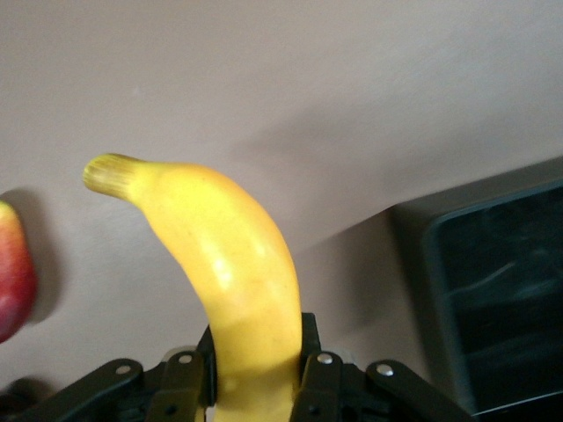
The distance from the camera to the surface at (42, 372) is 0.317 metres.
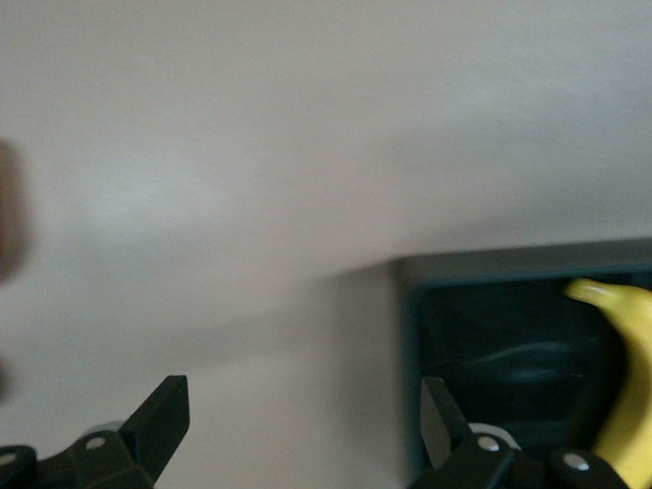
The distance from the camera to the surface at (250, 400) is 0.342 metres.
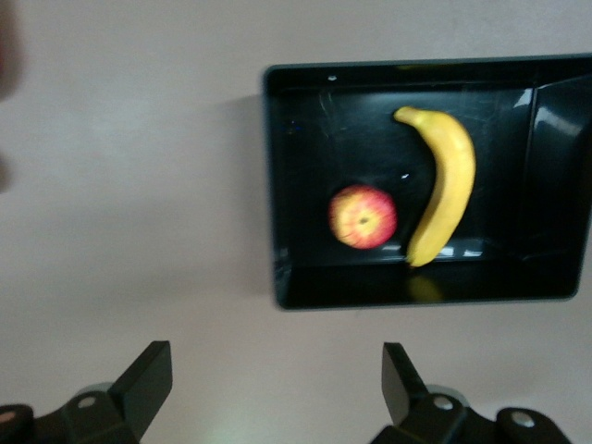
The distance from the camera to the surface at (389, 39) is 0.399 metres.
